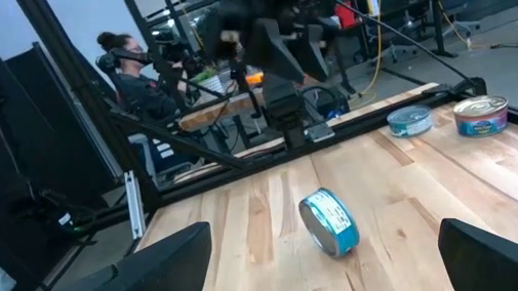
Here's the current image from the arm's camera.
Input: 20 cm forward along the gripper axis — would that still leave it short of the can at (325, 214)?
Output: yes
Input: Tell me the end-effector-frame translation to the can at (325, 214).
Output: 1.6 cm right, then 11.3 cm down, then 25.2 cm forward
